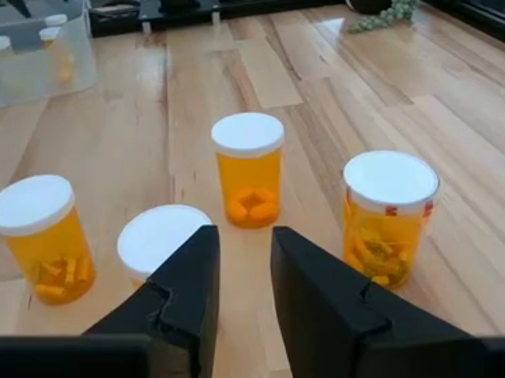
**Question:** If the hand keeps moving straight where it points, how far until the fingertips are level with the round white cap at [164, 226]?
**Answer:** 88 mm or so.

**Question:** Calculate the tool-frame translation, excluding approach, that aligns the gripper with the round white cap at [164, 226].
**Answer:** It's 30 mm to the left and 43 mm down in the gripper's frame.

